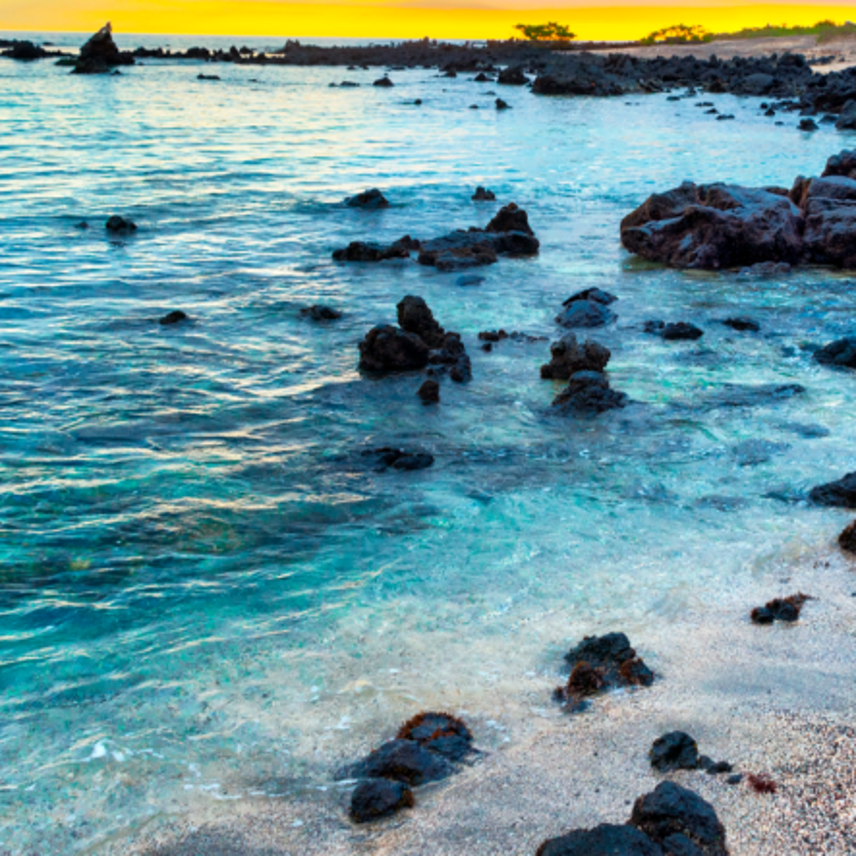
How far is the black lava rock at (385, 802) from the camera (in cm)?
429.3
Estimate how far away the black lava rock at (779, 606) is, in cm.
575.8
